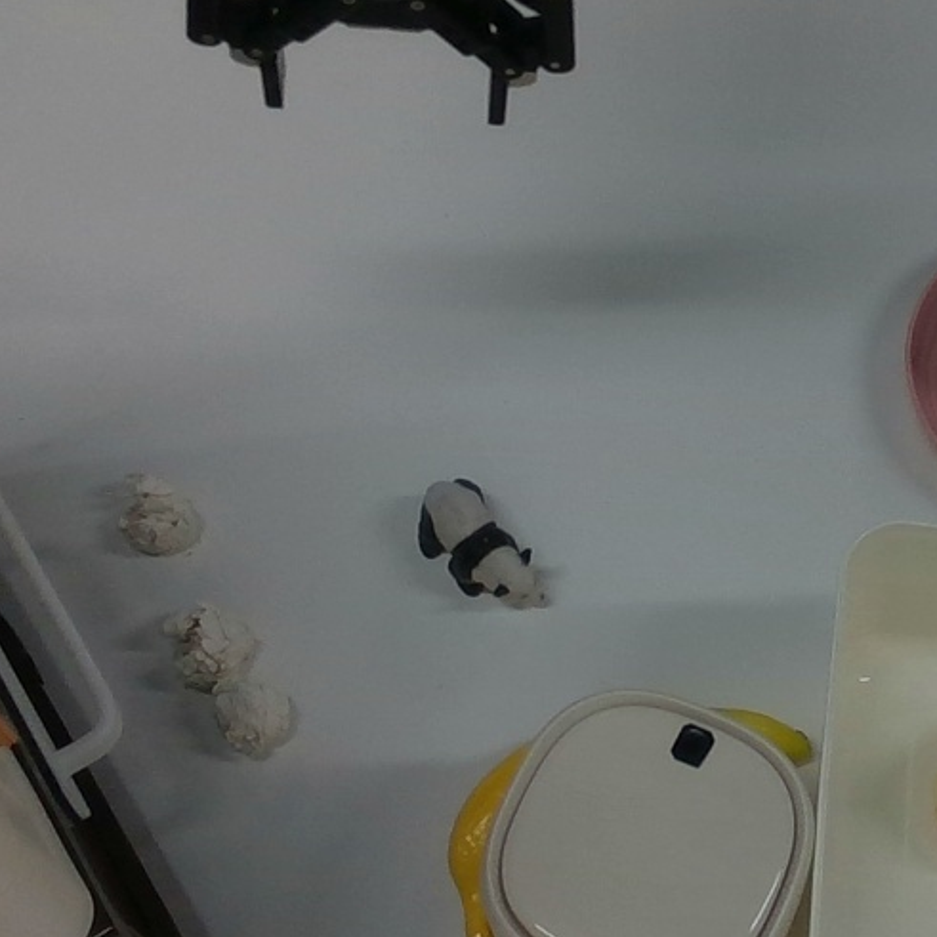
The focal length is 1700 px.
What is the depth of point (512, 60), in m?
0.689
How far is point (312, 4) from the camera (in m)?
0.647
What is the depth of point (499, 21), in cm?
69.8
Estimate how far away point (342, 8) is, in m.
0.645
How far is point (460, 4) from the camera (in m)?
0.657
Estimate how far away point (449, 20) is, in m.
0.656
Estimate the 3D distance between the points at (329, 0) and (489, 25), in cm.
6.7
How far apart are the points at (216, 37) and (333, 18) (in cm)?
5.5
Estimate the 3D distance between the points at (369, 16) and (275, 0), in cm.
3.8
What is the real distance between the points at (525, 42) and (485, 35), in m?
0.022
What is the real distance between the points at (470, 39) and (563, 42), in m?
0.037
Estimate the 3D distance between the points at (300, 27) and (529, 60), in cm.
9.3
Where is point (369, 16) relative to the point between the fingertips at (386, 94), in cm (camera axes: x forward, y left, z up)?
-6.9, -0.6, 1.2
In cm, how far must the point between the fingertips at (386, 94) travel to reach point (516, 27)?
7.3
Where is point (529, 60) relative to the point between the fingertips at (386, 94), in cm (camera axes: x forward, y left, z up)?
-3.4, -6.5, 0.5
